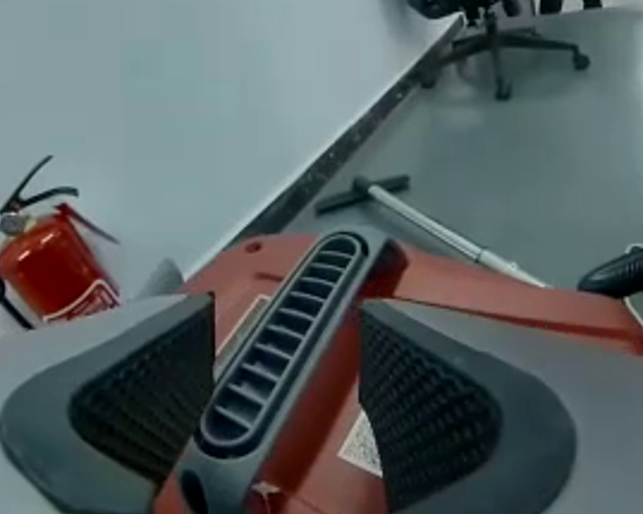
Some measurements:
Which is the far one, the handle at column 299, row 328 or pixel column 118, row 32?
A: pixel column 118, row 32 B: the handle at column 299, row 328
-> A
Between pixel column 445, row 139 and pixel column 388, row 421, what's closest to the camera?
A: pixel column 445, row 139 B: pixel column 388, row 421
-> B
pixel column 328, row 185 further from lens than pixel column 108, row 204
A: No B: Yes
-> B
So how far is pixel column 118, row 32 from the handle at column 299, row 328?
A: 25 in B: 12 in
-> A
